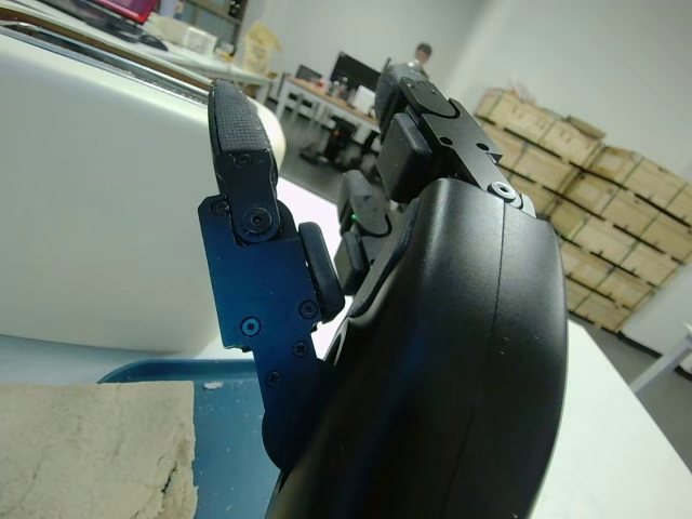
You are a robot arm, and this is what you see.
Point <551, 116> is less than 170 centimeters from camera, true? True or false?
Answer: False
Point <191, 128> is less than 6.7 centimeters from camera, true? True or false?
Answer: False
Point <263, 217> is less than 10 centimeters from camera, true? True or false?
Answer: True
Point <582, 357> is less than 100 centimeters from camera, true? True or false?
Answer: True
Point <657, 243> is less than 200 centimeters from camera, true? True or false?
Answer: False
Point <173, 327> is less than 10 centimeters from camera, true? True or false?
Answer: False
